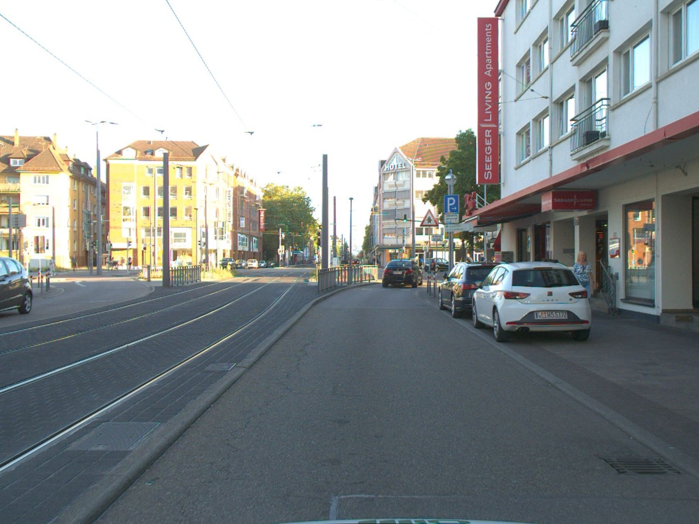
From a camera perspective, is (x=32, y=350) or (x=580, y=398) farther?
(x=32, y=350)

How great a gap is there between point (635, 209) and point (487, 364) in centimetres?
964

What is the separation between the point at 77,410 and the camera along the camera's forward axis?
22.8ft

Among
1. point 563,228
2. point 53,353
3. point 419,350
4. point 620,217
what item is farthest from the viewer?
point 563,228

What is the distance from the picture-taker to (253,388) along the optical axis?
8.43m

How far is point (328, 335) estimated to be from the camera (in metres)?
14.4

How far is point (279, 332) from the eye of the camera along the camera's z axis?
14169 millimetres

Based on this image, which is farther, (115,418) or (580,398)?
(580,398)

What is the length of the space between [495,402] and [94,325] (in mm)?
11062

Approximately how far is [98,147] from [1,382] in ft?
217

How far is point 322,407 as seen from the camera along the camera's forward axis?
7.34m

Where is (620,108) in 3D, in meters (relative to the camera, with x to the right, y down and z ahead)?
(7.06, -3.81, 18.09)

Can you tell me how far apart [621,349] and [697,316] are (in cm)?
431

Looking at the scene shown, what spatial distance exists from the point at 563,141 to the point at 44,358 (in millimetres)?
18138

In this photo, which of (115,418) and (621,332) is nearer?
(115,418)

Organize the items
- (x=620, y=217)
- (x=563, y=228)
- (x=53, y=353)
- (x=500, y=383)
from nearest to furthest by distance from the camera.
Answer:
(x=500, y=383) < (x=53, y=353) < (x=620, y=217) < (x=563, y=228)

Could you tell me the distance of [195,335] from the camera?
13.7 metres

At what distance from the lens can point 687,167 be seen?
14470 mm

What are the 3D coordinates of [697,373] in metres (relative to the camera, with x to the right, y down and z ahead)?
(4.60, 1.40, 9.16)

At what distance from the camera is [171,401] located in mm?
7205

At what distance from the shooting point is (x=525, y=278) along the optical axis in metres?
12.8

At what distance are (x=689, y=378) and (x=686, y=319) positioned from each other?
6670 millimetres

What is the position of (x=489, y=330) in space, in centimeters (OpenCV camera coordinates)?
(303, 140, 1513)
